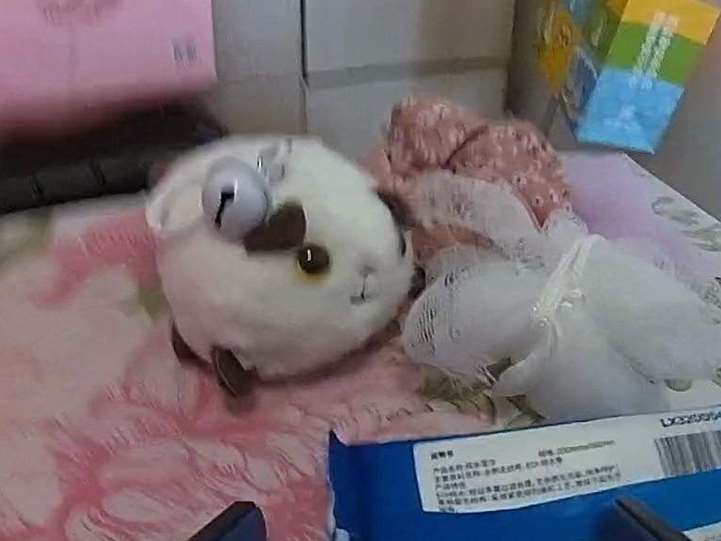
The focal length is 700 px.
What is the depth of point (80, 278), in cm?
26.1
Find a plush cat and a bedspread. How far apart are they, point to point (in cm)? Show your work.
Plush cat: pixel (282, 260), depth ≈ 18.5 cm
Bedspread: pixel (94, 448), depth ≈ 19.1 cm
Gap across the image ≈ 8.0 cm
Depth gap = 19.1 - 18.5 = 0.6 cm
Straight-line distance = √(gap across the image² + depth gap²) = √(8.0² + 0.6²) = 8.0 cm
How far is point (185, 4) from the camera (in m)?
0.685
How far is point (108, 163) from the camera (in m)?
0.683
